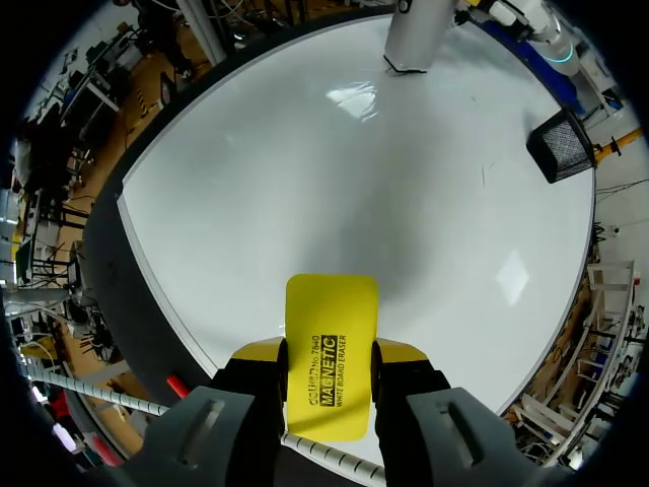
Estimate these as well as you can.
Which is at a greater distance from the camera, the surface at (323,389) or the surface at (196,323)?
the surface at (196,323)

Please report the distance between the lens and the yellow eraser near (332,340). Report lengths in cm. Round it. Spell it out.
ten centimetres

Is the surface at (499,321) nearer the camera than the surface at (288,357), or is it the reverse?
the surface at (288,357)

How far does the camera sit from the surface at (466,169)? Report lengths in cm. Round it. Spell it out.
eighteen centimetres

Camera-wise, the surface at (299,422) or the surface at (398,182), which is closer?
the surface at (299,422)

